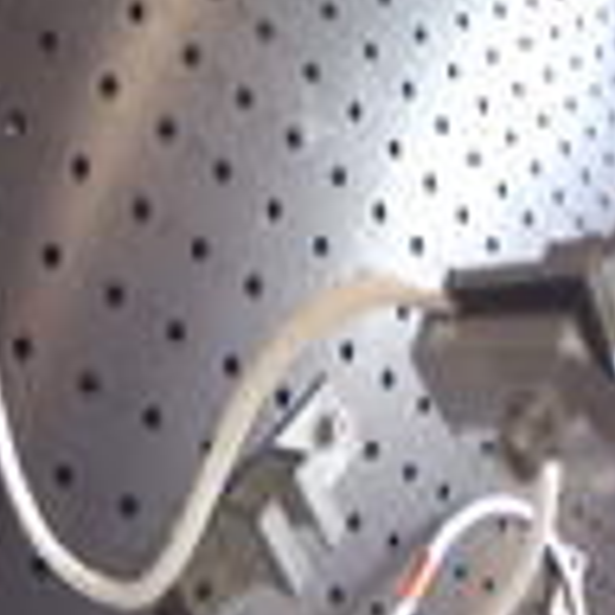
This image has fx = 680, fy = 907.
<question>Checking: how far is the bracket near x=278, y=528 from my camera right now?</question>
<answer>8.9 inches</answer>
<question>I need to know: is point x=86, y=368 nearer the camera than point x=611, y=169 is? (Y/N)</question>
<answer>Y</answer>
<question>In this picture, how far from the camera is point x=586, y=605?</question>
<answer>15.5 inches</answer>
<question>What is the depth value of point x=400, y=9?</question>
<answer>12.2 inches</answer>
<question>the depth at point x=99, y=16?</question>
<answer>8.8 inches</answer>
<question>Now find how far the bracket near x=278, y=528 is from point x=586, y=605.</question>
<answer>10.5 inches</answer>
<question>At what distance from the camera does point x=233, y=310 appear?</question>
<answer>9.9 inches</answer>
